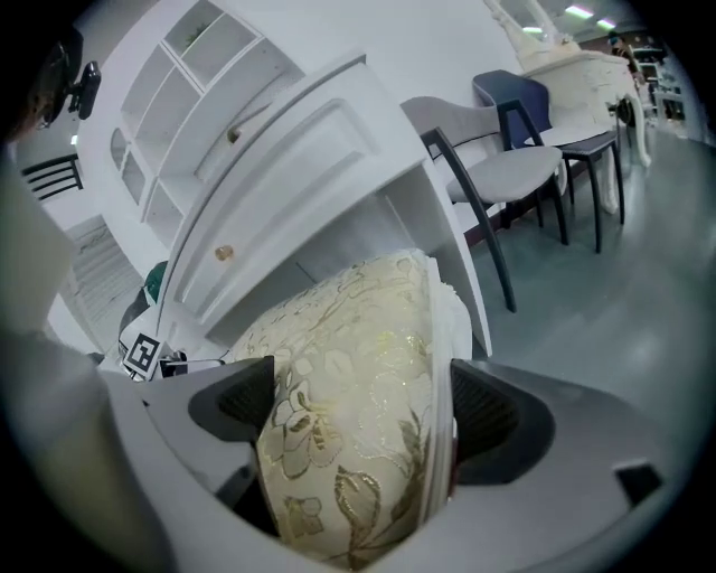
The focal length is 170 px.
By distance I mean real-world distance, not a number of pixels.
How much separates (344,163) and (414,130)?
9.6 cm

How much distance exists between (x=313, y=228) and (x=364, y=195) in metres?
0.080

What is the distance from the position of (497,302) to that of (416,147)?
67.8 cm

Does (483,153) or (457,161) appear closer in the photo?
(457,161)

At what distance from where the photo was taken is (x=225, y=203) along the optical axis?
0.190 m

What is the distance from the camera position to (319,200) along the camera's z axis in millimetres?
200

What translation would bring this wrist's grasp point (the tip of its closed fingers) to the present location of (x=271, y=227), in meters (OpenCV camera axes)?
(-0.119, -0.128, 0.108)

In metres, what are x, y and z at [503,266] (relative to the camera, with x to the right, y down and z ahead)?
(0.454, -0.046, 0.444)

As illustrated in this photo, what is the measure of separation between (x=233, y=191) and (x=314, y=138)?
132mm

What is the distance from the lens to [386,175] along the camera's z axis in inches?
7.34

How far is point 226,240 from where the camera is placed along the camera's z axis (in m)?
0.217

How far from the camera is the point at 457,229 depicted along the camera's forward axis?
0.240m

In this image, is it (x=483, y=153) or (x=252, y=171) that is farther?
(x=483, y=153)

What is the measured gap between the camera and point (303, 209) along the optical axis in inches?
8.06

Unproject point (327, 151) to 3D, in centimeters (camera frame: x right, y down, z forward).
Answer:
(-4.0, -15.4, 16.9)

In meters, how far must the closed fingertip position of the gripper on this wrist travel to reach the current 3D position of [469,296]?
0.350

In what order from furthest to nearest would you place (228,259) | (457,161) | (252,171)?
(457,161), (228,259), (252,171)

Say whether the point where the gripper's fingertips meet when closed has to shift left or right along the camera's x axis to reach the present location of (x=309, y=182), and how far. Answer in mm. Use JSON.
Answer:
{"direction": "left", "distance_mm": 58}

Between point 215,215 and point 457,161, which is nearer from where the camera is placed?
point 215,215

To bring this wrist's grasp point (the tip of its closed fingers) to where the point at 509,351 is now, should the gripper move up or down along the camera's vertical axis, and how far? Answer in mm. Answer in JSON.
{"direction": "down", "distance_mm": 180}

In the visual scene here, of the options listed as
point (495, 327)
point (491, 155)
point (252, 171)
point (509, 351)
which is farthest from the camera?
point (491, 155)

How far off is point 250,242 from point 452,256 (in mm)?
359

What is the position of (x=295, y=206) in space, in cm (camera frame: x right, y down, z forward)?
(-8.5, -9.8, 20.2)

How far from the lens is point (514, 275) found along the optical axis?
611mm

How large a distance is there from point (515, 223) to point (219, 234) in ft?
4.226

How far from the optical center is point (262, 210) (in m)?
0.201

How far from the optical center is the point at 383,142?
0.165 m
